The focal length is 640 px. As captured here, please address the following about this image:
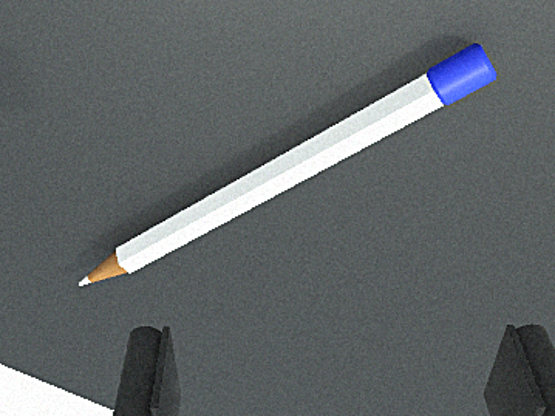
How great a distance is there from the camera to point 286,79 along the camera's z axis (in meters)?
0.169

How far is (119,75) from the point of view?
16.8 cm

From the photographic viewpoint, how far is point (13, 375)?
0.855 feet

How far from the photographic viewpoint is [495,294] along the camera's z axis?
0.226 m

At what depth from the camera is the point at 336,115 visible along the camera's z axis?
177 millimetres

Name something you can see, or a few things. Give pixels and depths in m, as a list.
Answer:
- pencil (306, 160): 0.175 m

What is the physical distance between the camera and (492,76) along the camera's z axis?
0.517 feet

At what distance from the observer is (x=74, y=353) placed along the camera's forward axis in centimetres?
25.0
